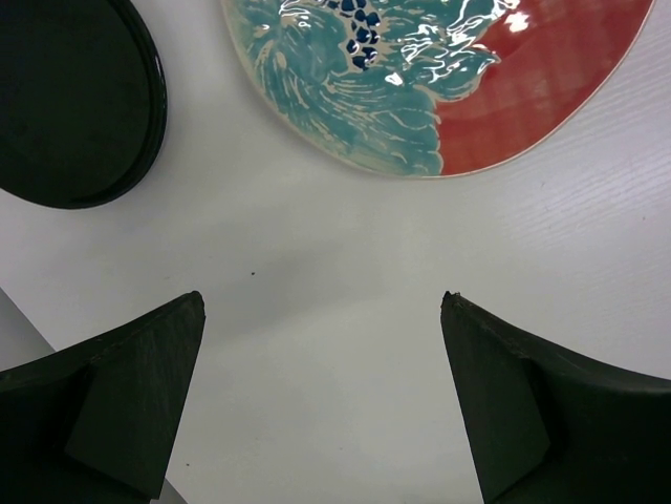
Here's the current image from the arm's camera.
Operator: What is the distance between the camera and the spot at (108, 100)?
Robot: 24.5 centimetres
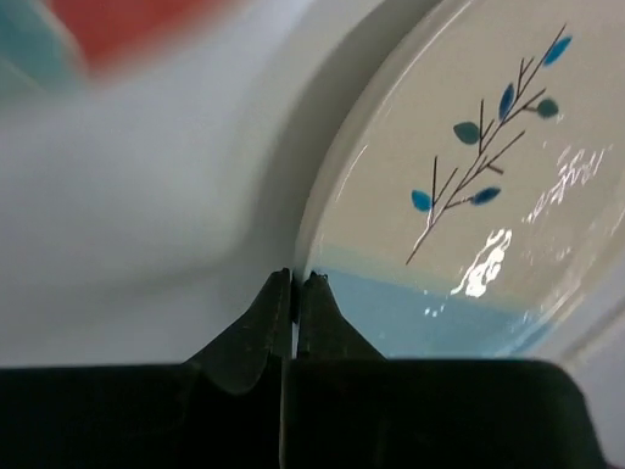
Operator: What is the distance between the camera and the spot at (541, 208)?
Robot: 21.3 centimetres
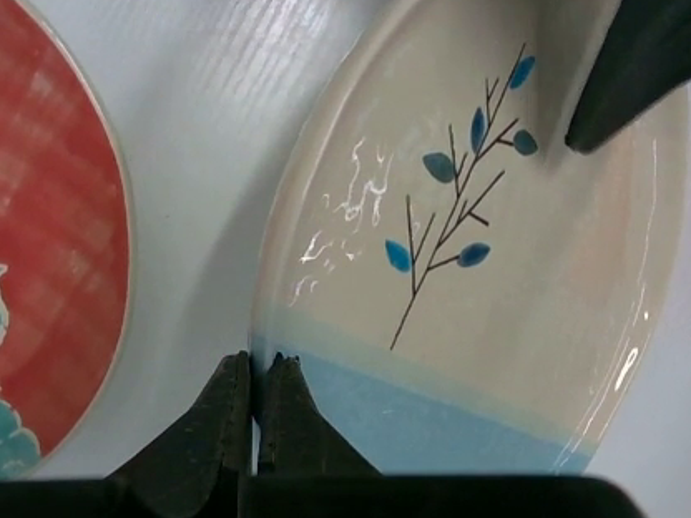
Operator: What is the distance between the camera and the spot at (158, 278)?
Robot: 24.4 centimetres
